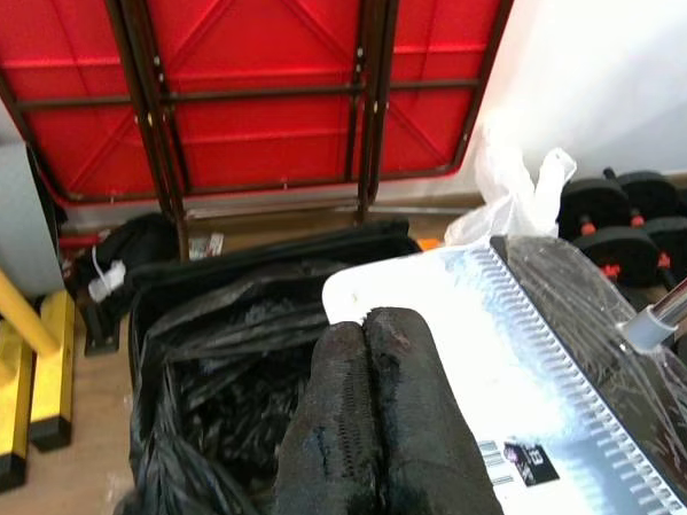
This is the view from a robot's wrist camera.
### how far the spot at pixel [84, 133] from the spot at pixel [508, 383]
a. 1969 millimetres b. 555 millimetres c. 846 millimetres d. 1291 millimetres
c

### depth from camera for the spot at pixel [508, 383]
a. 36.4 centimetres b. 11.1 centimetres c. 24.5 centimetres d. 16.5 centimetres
a

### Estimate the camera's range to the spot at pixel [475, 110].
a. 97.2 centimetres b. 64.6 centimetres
a

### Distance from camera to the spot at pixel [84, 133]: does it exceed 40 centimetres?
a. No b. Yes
b

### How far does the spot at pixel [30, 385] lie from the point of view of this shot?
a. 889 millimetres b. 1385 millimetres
a

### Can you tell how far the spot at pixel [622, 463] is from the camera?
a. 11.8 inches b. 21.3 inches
a

